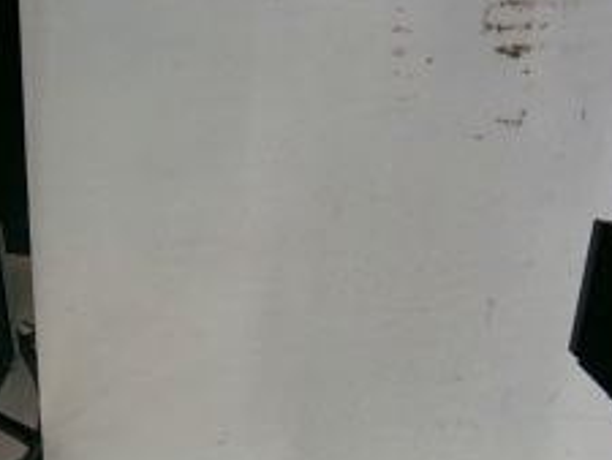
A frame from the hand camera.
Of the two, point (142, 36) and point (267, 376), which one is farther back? Point (267, 376)
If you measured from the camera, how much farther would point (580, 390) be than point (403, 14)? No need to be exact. 5 cm
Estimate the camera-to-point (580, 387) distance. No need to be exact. 33 cm
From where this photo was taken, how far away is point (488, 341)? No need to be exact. 32 cm
